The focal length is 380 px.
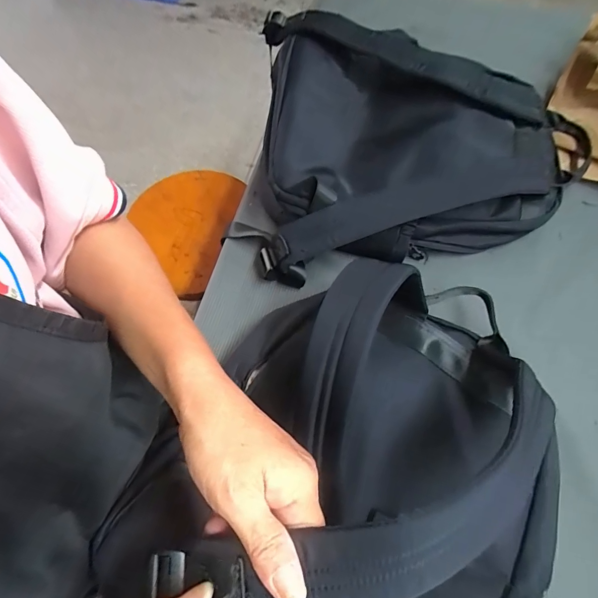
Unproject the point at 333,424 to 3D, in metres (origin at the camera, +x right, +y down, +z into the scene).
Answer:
(0.026, 0.095, 0.281)

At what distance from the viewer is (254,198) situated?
1.758ft

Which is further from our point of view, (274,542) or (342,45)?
(342,45)

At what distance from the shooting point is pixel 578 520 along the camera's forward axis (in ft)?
1.219

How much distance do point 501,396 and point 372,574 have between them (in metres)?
0.228

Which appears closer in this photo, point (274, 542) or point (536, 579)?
point (274, 542)

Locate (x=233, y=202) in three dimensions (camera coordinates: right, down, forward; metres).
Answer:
(-0.131, -0.190, 0.771)

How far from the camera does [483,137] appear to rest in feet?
1.613

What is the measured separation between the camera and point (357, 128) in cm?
53.5

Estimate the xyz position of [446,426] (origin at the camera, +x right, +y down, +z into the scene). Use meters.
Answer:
(0.136, 0.118, 0.345)

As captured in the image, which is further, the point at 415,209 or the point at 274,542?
the point at 415,209

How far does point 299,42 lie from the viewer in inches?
21.25

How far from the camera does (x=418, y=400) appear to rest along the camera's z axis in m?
0.352

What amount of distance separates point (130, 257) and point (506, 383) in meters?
0.330

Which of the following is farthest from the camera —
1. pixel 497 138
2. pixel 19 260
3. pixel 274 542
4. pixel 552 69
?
pixel 552 69

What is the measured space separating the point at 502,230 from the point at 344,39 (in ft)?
1.114

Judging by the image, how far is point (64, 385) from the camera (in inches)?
7.21

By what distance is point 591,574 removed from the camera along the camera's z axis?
0.352 metres

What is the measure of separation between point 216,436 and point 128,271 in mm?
134

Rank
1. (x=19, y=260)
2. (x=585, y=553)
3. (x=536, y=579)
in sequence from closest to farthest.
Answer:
(x=19, y=260)
(x=536, y=579)
(x=585, y=553)

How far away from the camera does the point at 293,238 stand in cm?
42.2

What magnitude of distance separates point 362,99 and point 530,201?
0.878ft

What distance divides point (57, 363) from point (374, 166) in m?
0.438
